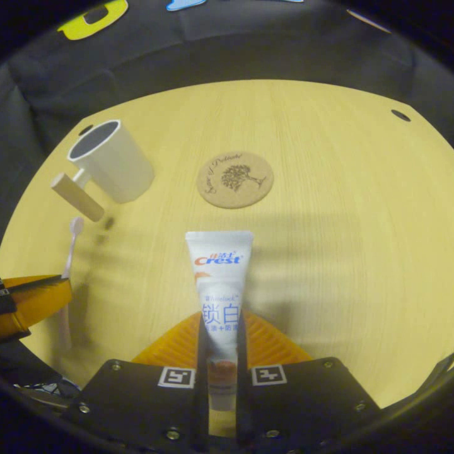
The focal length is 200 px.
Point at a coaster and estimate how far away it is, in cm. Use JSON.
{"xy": [235, 177], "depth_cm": 22.1}
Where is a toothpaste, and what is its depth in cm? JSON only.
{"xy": [218, 248], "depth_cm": 12.9}
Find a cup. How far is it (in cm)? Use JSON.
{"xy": [106, 155], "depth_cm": 16.6}
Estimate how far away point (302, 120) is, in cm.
26.4
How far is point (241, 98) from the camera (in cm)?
33.4
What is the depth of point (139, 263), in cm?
19.8
